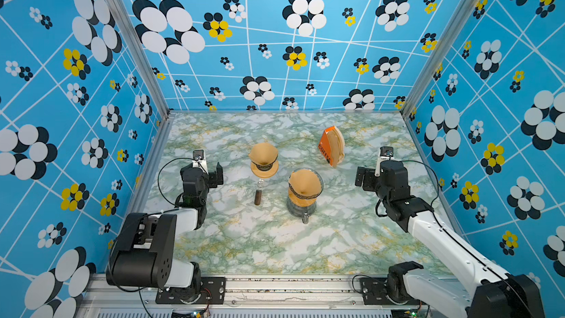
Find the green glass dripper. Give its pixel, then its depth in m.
(261, 167), 0.898 m
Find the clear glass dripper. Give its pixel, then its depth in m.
(306, 183), 0.818 m
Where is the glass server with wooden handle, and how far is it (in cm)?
(258, 194), 88.0 cm
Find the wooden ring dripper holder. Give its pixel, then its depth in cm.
(269, 173), 88.0 cm
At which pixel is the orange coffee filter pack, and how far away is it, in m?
(331, 145), 0.999 m
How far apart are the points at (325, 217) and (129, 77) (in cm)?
91.2
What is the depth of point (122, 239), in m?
0.462
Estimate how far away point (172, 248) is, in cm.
48.6
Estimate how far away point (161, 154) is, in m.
1.086
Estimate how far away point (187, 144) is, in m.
1.106
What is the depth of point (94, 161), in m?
0.786
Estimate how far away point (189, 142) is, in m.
1.118
